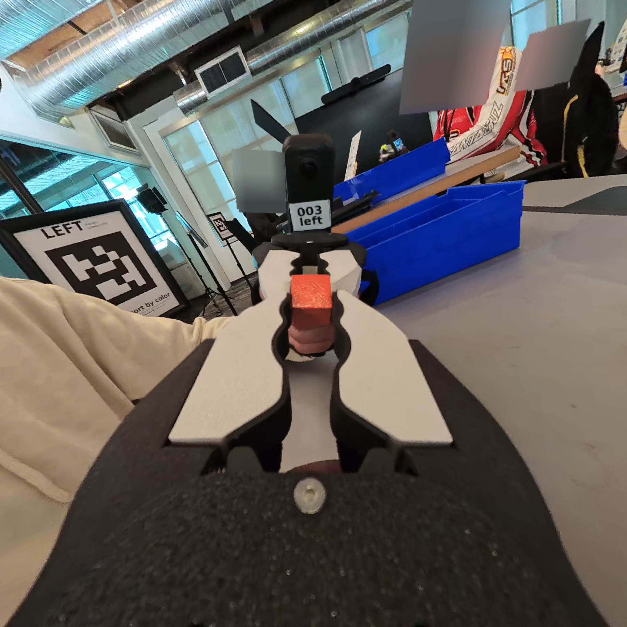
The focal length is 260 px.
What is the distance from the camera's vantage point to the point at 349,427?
70 mm

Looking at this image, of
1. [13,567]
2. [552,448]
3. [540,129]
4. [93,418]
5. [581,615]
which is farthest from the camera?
[540,129]

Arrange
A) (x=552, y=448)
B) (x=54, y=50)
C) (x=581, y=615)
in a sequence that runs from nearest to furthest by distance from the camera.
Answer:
(x=581, y=615) → (x=552, y=448) → (x=54, y=50)

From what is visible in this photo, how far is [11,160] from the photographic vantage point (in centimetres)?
305.3

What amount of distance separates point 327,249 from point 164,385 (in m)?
0.18

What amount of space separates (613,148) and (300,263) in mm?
1668

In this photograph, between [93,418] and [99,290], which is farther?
[99,290]

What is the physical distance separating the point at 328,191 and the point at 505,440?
23.0 cm

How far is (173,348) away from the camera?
0.42 meters

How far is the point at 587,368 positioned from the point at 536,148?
1.34m

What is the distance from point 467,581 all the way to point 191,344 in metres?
0.45

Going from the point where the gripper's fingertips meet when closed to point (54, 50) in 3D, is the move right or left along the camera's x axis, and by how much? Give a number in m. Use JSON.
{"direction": "left", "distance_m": 2.685}

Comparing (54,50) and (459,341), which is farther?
(54,50)

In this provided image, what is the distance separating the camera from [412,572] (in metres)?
0.04

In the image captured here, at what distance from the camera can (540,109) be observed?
114.9 cm

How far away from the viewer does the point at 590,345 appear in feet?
0.76

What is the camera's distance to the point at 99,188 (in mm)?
4069

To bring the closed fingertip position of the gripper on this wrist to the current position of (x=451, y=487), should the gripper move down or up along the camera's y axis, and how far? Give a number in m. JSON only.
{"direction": "down", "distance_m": 0.045}

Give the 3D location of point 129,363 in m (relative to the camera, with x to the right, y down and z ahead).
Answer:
(-0.264, 0.072, 0.377)

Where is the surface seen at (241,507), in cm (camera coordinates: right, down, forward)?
(-1.3, 3.5, 4.7)

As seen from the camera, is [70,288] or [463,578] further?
[70,288]

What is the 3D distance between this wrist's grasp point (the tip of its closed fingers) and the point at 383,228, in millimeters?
518

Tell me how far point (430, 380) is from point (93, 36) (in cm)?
402.3

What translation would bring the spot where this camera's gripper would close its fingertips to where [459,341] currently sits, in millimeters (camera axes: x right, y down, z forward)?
(169, 42, 158)

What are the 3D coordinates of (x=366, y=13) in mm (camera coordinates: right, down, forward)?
(701, -3993, 3498)

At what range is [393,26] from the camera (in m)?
4.00

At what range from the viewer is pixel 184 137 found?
4519 millimetres
